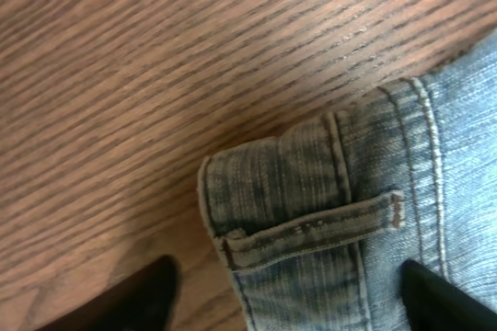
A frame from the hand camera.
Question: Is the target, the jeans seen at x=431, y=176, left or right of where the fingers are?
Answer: right

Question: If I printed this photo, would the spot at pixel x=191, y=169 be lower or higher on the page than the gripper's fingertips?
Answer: higher

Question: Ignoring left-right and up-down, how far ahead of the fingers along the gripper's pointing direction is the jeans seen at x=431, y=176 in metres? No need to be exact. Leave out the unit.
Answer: 0.01

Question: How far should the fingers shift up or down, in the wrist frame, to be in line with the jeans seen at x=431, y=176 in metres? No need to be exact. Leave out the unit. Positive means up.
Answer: +0.03

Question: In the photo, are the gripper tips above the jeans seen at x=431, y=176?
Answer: no

